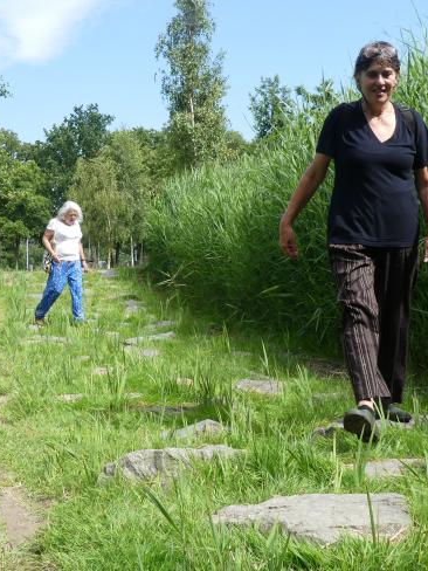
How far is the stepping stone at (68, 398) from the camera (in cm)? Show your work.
Endpoints: (57, 398), (82, 397)
Actual span: about 15.6 cm
Apparent span = sqrt((82 - 57)^2 + (398 - 397)^2) = 25 px
Focal length: about 720 px
Depth = focal length * actual span / apparent span = 720 * 15.6 / 25 = 449.3 cm
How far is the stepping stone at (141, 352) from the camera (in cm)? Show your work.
Endpoints: (123, 349), (158, 354)
Actual span: about 29.7 cm
Apparent span = sqrt((158 - 123)^2 + (354 - 349)^2) = 35 px
Depth = focal length * actual span / apparent span = 720 * 29.7 / 35 = 611.0 cm
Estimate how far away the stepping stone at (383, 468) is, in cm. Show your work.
Endpoints: (346, 469), (418, 459)
Actual span: about 29.4 cm
Apparent span = sqrt((418 - 346)^2 + (469 - 459)^2) = 73 px
Depth = focal length * actual span / apparent span = 720 * 29.4 / 73 = 290.0 cm
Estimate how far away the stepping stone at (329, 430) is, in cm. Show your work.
Endpoints: (312, 435), (343, 425)
Actual span: about 15.8 cm
Apparent span = sqrt((343 - 312)^2 + (435 - 425)^2) = 33 px
Depth = focal length * actual span / apparent span = 720 * 15.8 / 33 = 344.7 cm
